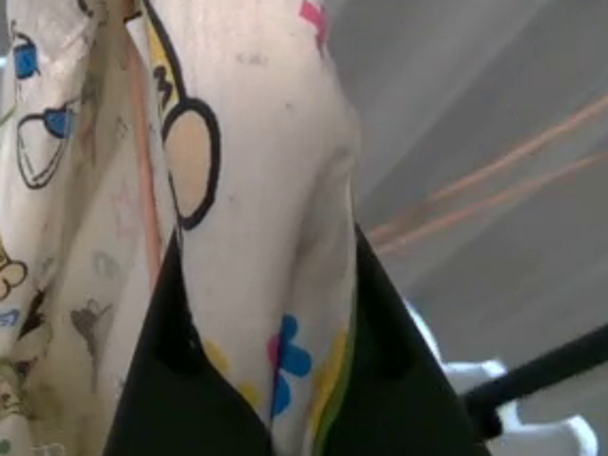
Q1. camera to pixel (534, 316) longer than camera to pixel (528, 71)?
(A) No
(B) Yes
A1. B

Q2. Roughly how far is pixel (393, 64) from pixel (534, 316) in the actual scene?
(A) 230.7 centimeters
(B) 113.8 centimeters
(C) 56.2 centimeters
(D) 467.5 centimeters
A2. C

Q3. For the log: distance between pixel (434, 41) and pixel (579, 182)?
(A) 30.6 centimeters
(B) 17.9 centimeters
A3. A

